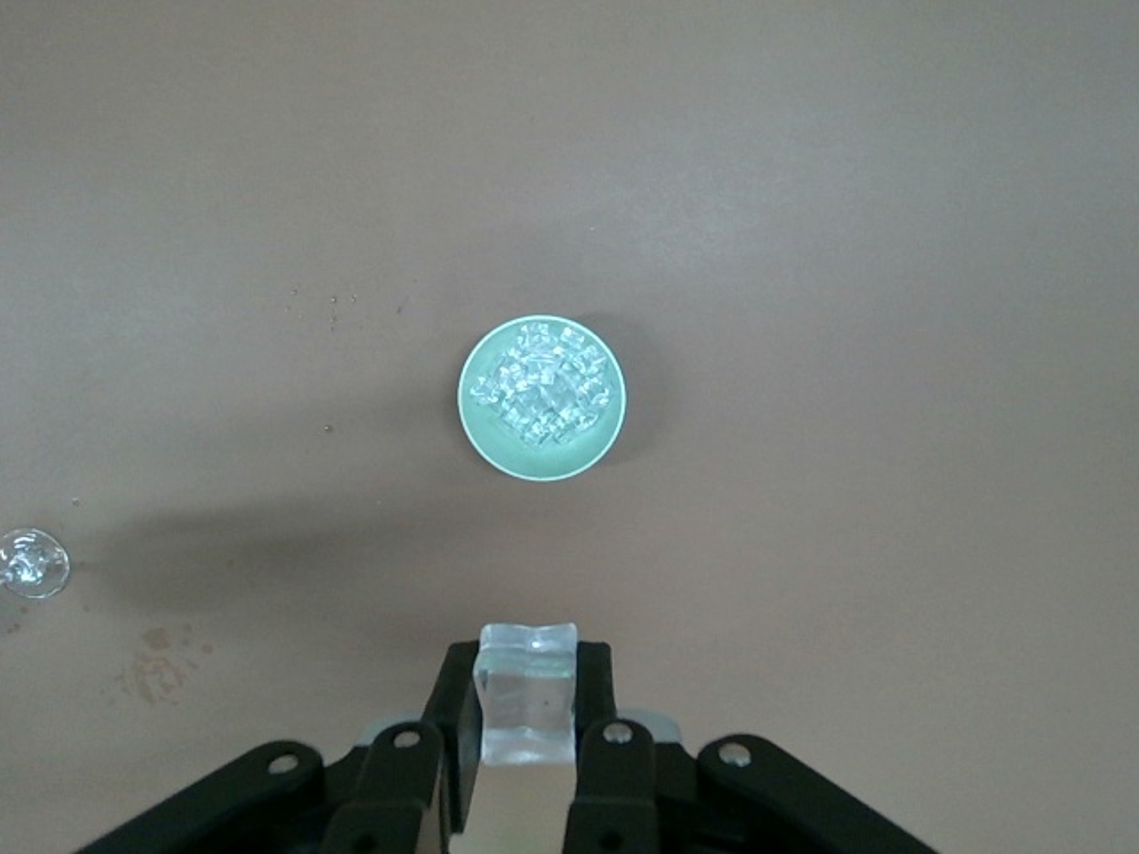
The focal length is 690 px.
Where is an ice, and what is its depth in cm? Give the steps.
Pixel: (545, 392)
Opposite edges: (510, 429), (586, 342)
Size in pixels = √((586 − 510)² + (429 − 342)²) = 116 px
Real size ≈ 9.8 cm
Depth = focal length × real size / size in pixels = 690 × 9.8 / 116 = 58.3 cm
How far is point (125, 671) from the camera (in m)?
0.67
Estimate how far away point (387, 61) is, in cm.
55.0
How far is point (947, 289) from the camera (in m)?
0.57
